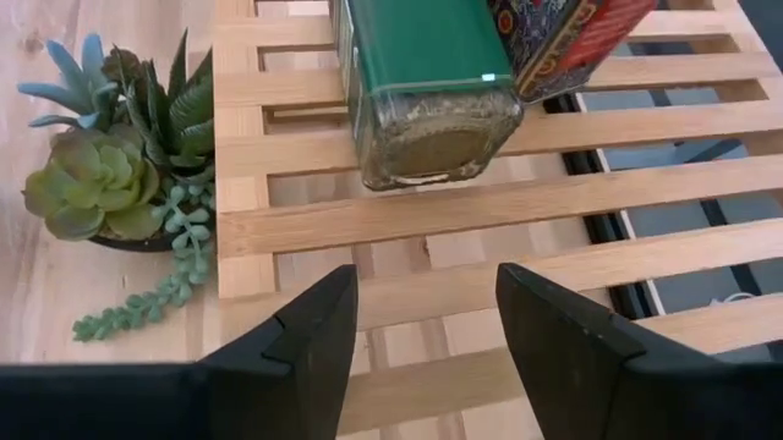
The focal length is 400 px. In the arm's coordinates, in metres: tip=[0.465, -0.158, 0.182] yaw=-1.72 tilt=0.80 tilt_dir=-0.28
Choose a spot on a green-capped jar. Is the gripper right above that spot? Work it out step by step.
Green-capped jar: pixel (428, 78)
Where the gripper would land: (418, 297)
Gap right in the image ≈ -0.006 m, ignoring height (the point only appears right of the landing spot because of the viewpoint)
Gap up in the image ≈ 0.042 m
Image right, in the arm's axes = (cos(yaw), sin(yaw)) = (cos(-1.72), sin(-1.72)) = (-0.149, -0.989)
Image up, in the arm's axes = (-sin(yaw), cos(yaw)) = (0.989, -0.149)
Move = gap right · image right + gap up · image up = -0.006 · (-0.149, -0.989) + 0.042 · (0.989, -0.149) = (0.042, 0.000) m
New position = tip + move = (0.465, -0.158) + (0.042, 0.000) = (0.507, -0.158) m
Length of the move = √(0.042² + 0.000²) = 0.042 m
Lined up (within 0.02 m)? 0.042 ≥ 0.02, so no
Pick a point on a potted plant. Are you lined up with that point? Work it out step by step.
Potted plant: pixel (118, 193)
Where the gripper would land: (418, 297)
Gap right in the image ≈ -0.144 m
Gap up in the image ≈ 0.068 m
Image right, in the arm's axes = (cos(yaw), sin(yaw)) = (cos(-1.72), sin(-1.72)) = (-0.149, -0.989)
Image up, in the arm's axes = (-sin(yaw), cos(yaw)) = (0.989, -0.149)
Move = gap right · image right + gap up · image up = -0.144 · (-0.149, -0.989) + 0.068 · (0.989, -0.149) = (0.089, 0.132) m
New position = tip + move = (0.465, -0.158) + (0.089, 0.132) = (0.554, -0.026) m
Length of the move = √(0.089² + 0.132²) = 0.159 m
Lined up (within 0.02 m)? 0.159 ≥ 0.02, so no
